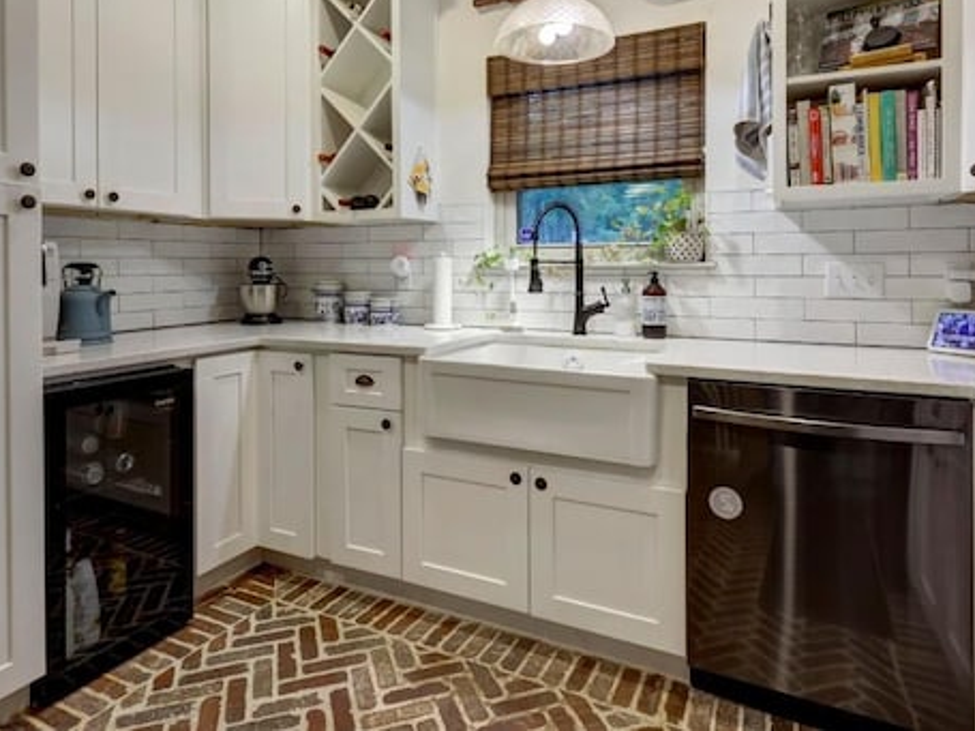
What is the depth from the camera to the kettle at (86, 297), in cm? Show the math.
Opposite edges: (86, 261), (86, 344)
Physical size across the line of sight ~ 29.5 cm
Apparent size = 344 - 261 = 83 px
Focal length ~ 630 px
Depth = focal length * physical size / apparent size = 630 * 29.5 / 83 = 223.9 cm
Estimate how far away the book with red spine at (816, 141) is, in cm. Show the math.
Opposite edges: (816, 106), (817, 184)
Physical size across the line of sight ~ 23.0 cm
Apparent size = sqrt((817 - 816)**2 + (184 - 106)**2) = 78 px
Depth = focal length * physical size / apparent size = 630 * 23.0 / 78 = 185.8 cm
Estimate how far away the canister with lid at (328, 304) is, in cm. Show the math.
Opposite edges: (328, 279), (328, 322)
Physical size across the line of sight ~ 20.4 cm
Apparent size = 322 - 279 = 43 px
Depth = focal length * physical size / apparent size = 630 * 20.4 / 43 = 298.9 cm
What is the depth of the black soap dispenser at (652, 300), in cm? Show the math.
Opposite edges: (654, 270), (654, 338)
Physical size across the line of sight ~ 25.4 cm
Apparent size = 338 - 270 = 68 px
Depth = focal length * physical size / apparent size = 630 * 25.4 / 68 = 235.3 cm
